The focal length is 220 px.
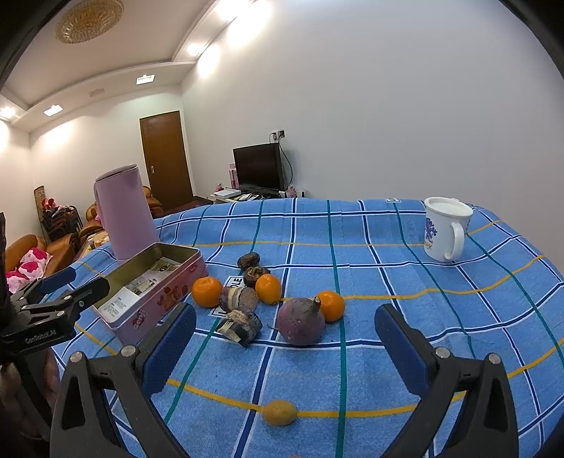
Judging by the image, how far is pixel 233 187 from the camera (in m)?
2.61

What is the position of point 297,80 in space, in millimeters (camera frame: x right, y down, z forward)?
(105, -1354, 1426)

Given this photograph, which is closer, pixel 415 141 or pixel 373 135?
pixel 415 141

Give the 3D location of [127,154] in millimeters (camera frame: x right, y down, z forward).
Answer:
(-3040, -1713, 3092)

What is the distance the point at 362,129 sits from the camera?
1.24 meters

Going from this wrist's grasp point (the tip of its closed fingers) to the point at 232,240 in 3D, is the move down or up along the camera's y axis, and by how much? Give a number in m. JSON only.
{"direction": "up", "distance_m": 0.042}

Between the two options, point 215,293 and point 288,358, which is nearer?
point 288,358

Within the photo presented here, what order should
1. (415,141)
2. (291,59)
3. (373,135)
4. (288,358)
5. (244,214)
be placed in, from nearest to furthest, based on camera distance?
(288,358), (244,214), (415,141), (373,135), (291,59)

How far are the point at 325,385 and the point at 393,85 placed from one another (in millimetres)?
1480

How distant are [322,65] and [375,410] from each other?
1.84 m

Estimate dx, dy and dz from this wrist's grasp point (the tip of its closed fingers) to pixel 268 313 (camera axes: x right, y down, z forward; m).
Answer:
(-0.022, 0.053, 0.137)

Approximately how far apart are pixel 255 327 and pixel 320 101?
167.6cm

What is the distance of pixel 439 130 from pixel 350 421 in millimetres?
1347

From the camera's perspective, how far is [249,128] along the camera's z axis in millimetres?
2129

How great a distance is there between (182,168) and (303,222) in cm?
437.1

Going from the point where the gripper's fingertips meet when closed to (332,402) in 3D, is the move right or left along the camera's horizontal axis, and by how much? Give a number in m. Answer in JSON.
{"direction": "right", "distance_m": 0.040}

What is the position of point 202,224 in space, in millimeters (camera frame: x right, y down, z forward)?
(-203, -45, 504)

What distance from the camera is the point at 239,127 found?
2267 mm

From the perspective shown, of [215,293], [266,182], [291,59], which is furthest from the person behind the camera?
[266,182]

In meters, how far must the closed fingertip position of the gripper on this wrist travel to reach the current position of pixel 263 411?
0.11

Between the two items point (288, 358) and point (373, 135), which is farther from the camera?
point (373, 135)

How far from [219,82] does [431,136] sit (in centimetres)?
269.2

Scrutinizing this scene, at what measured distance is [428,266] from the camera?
30.0 cm

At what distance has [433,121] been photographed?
2.841ft

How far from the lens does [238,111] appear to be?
2159mm

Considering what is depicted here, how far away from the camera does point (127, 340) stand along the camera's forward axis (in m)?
0.21

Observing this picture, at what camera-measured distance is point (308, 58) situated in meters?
1.25
